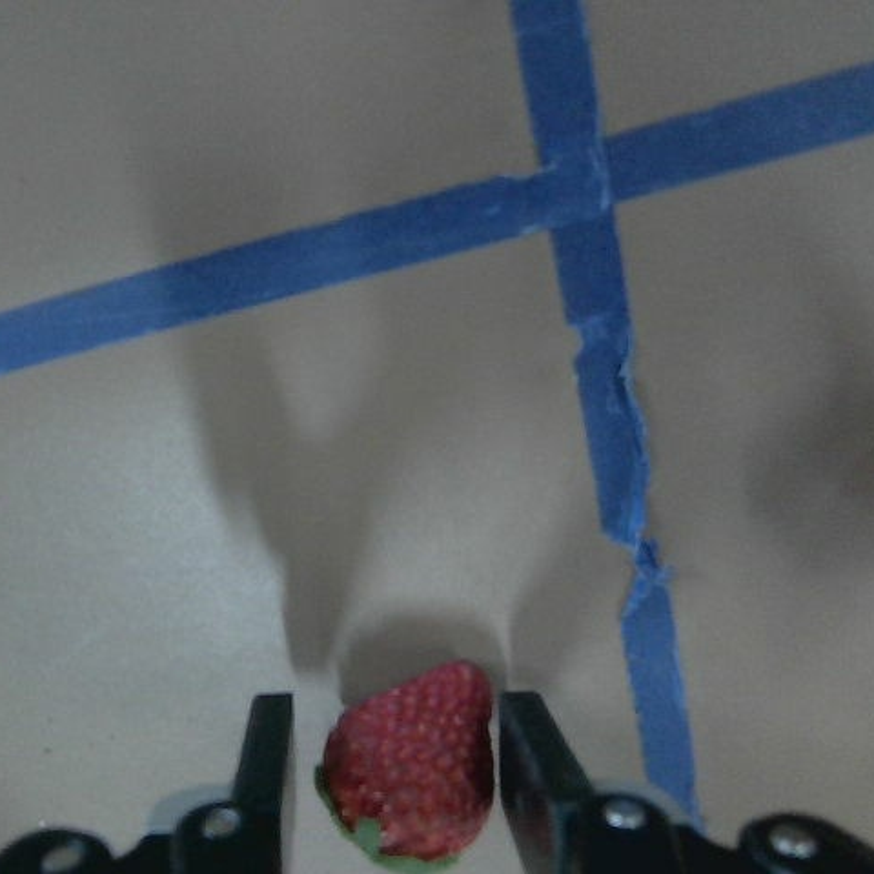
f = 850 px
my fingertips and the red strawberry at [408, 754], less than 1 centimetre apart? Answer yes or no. no
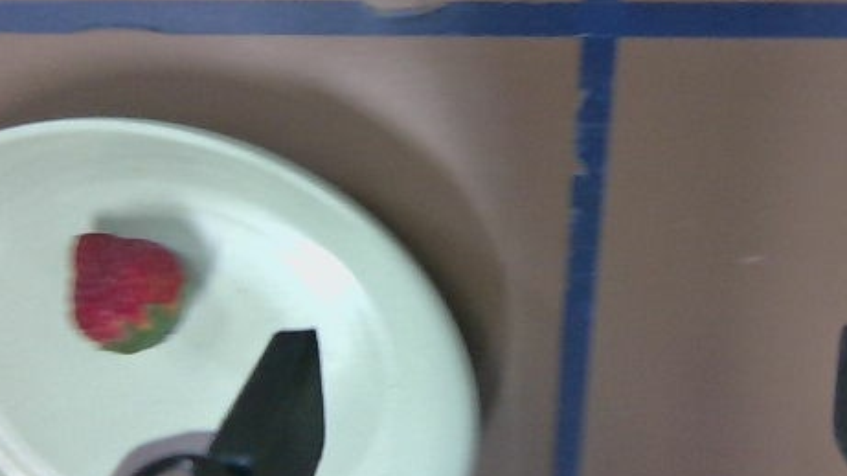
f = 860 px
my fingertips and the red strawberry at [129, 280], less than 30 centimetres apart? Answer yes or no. yes
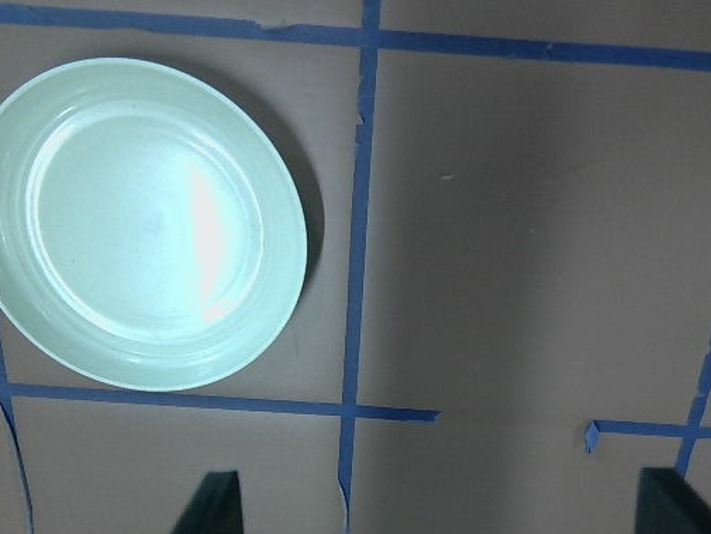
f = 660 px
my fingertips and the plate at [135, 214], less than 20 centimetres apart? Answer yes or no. no
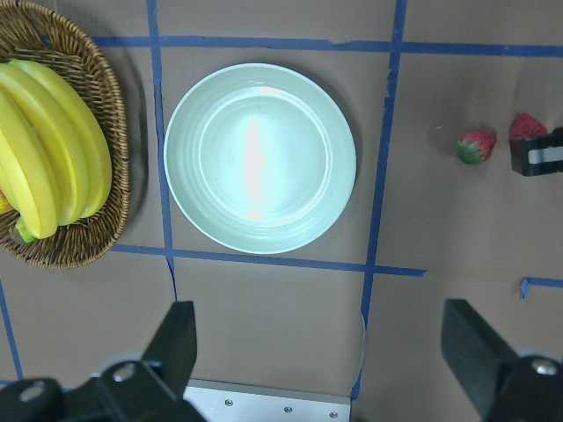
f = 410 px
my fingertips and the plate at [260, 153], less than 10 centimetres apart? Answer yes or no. no
